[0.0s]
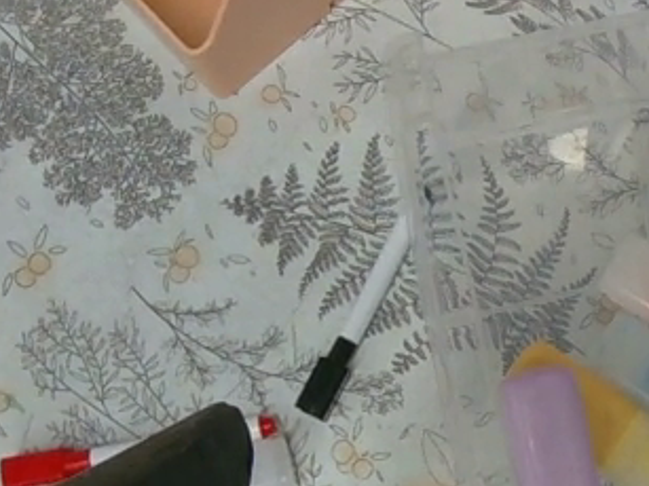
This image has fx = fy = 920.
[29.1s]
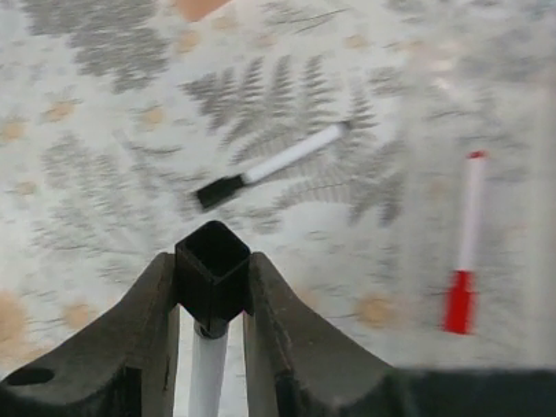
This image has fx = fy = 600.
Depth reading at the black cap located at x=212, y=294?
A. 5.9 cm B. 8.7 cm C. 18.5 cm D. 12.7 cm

D. 12.7 cm

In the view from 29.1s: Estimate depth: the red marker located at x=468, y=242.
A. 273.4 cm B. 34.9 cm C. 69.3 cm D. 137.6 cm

B. 34.9 cm

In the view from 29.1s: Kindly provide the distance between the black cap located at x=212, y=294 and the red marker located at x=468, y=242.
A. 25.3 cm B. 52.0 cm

A. 25.3 cm

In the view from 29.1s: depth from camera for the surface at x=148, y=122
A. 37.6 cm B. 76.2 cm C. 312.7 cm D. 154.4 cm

A. 37.6 cm

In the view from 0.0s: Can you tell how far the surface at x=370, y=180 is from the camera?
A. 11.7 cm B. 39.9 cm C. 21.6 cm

B. 39.9 cm

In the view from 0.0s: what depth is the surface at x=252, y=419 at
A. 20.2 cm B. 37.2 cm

B. 37.2 cm

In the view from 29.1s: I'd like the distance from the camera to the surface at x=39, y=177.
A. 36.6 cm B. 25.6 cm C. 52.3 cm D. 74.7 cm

A. 36.6 cm

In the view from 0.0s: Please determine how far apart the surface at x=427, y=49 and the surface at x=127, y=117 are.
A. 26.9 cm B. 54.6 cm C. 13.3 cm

C. 13.3 cm

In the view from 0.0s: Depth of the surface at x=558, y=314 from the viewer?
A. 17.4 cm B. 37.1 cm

B. 37.1 cm

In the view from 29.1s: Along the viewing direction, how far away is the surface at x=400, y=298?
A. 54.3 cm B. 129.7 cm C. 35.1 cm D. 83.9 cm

C. 35.1 cm

